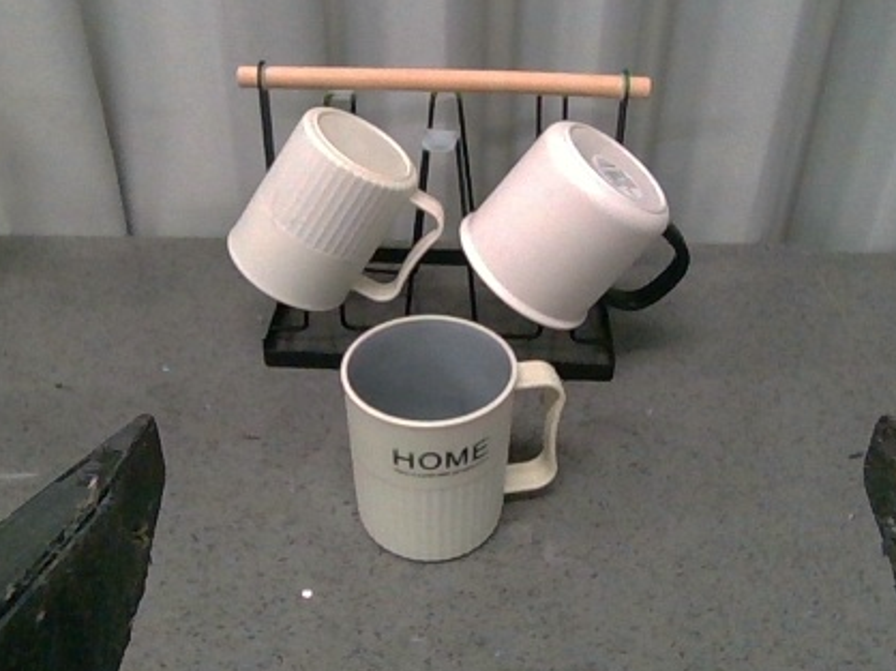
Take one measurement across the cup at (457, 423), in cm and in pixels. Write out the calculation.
True size ~ 11.7 cm
Endpoints: (444, 316), (473, 550)
Apparent size = sqrt((473 - 444)**2 + (550 - 316)**2) = 236 px
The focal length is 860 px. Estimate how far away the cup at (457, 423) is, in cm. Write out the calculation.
Distance from the camera = focal length * true size / apparent size = 860 * 11.7 / 236 = 42.6 cm
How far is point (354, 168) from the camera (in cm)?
46.5
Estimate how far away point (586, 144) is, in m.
0.476
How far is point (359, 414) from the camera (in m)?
0.388
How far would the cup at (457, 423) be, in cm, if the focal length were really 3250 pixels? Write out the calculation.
Distance from the camera = focal length * true size / apparent size = 3250 * 11.7 / 236 = 161.1 cm
